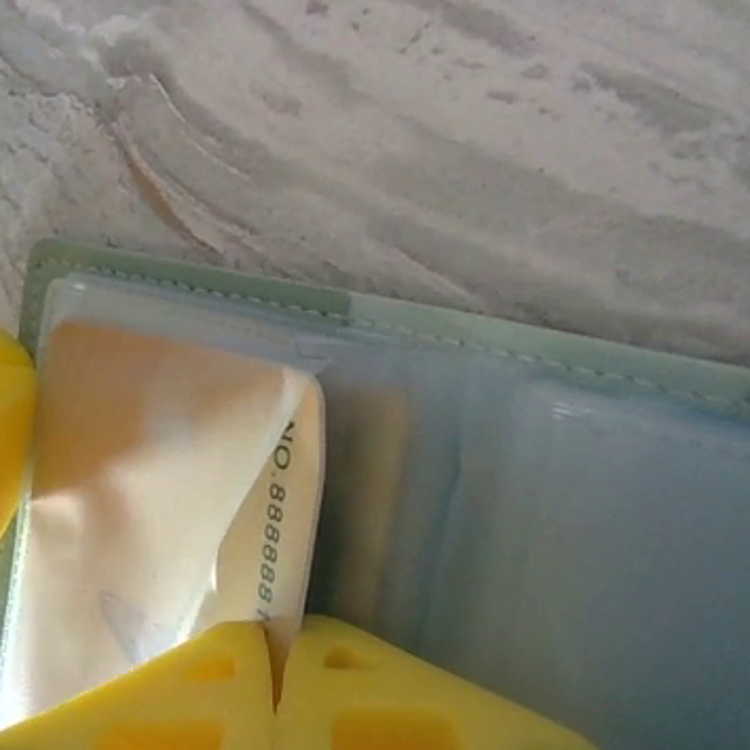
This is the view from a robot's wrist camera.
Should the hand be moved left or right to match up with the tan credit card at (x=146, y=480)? left
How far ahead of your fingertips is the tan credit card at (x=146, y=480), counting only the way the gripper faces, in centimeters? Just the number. 2.0
